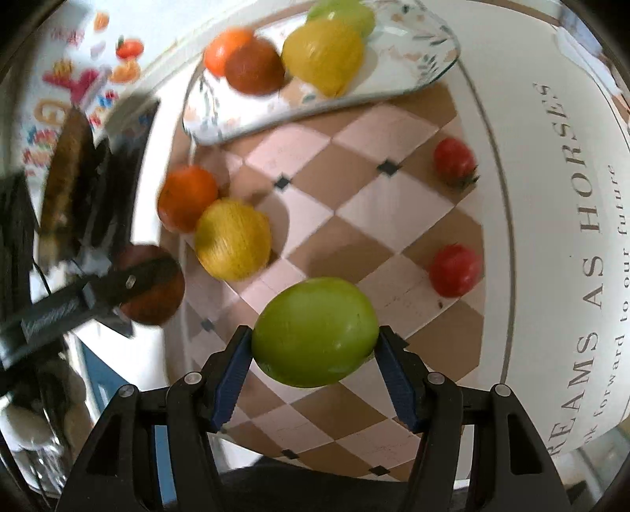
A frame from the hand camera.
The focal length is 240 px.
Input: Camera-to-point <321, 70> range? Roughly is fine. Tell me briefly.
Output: Close to 127 millimetres.
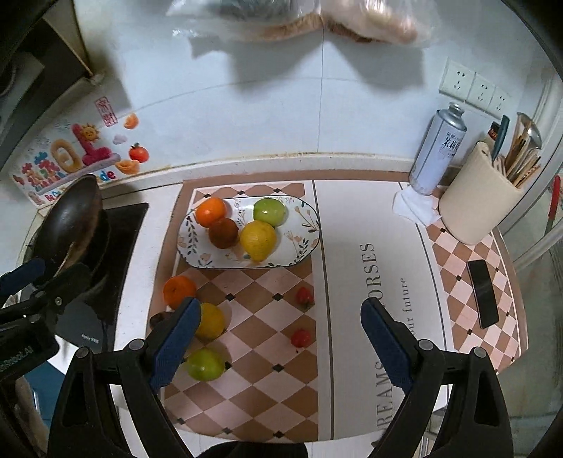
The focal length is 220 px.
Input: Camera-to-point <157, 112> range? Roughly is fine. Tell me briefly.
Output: Close to 352 millimetres.
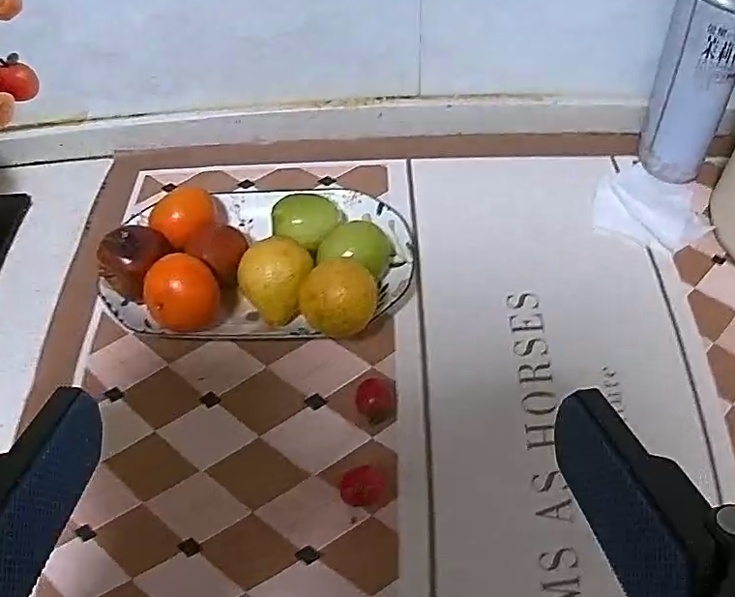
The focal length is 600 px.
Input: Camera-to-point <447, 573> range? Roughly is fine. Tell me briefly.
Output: Close to 376 millimetres.
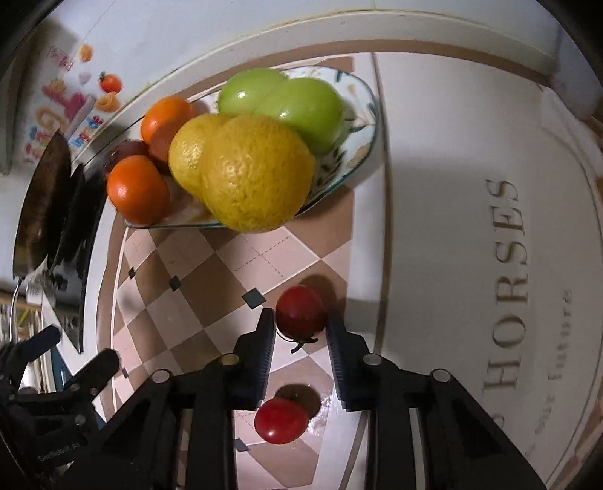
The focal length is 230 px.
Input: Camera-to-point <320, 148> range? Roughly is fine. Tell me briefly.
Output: Close to 130 millimetres.
